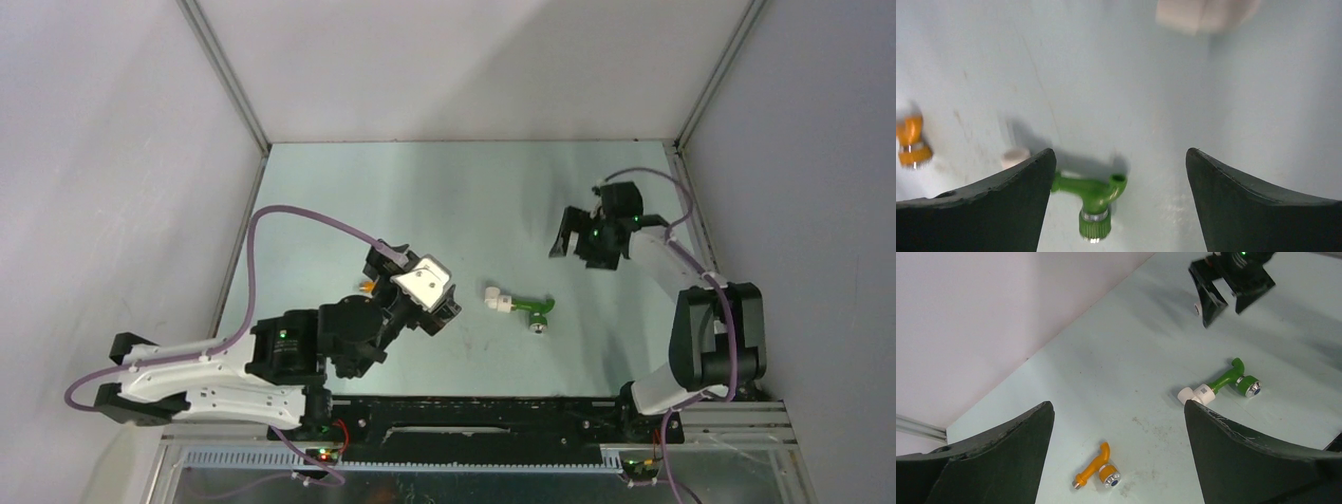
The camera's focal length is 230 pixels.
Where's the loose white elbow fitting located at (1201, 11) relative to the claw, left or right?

right

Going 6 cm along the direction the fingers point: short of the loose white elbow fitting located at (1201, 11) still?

yep

